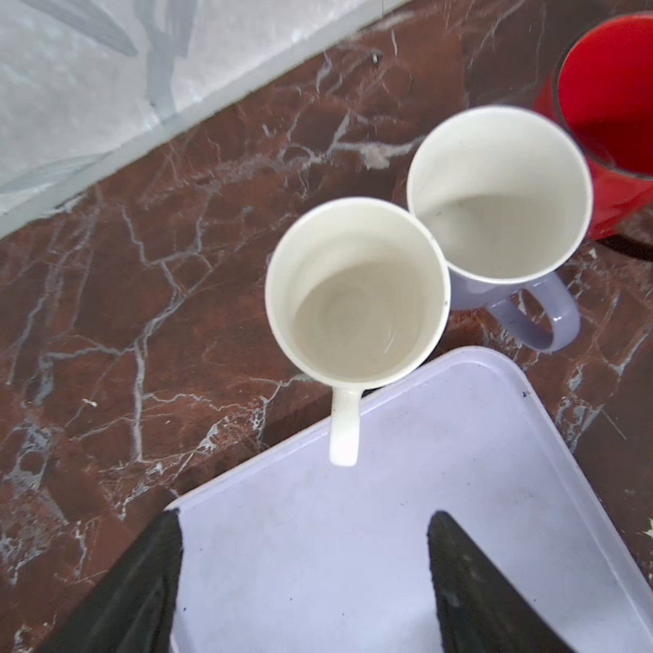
(1) Someone wants to drag the red cup to the tray at pixel (306, 572). Do they drag it right or left in the picture?
Solution: left
(2) If the robot picked up the tray at pixel (306, 572), which way would it have to carry it in the image to reach the red cup, down or up?
Solution: up
